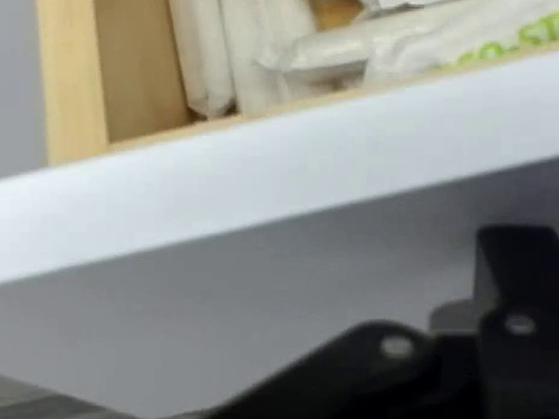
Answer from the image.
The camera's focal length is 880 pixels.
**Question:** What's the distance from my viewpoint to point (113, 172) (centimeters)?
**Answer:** roughly 14.5cm

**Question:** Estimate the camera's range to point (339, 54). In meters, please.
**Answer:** roughly 0.234m

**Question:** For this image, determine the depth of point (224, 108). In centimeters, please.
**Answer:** roughly 24.0cm

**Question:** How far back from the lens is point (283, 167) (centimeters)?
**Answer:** roughly 14.0cm

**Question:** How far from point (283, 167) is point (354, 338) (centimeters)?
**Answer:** roughly 3.2cm

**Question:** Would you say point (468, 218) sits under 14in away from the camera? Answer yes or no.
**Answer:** yes

